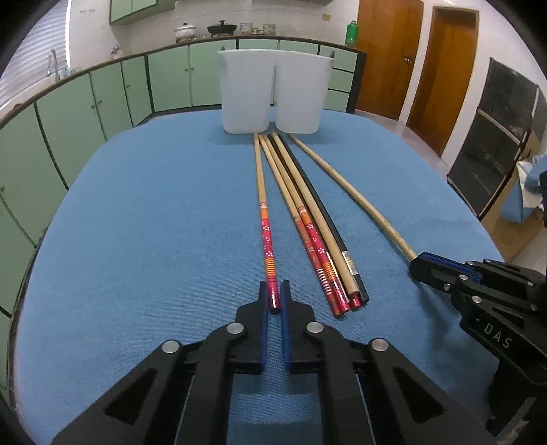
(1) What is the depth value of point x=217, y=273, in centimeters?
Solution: 13.6cm.
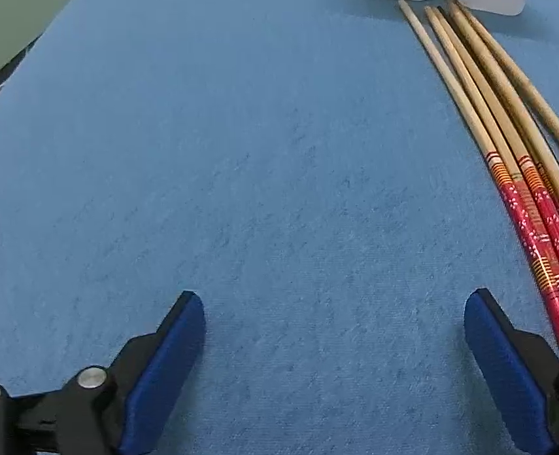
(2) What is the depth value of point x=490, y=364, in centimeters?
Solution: 9.1cm.
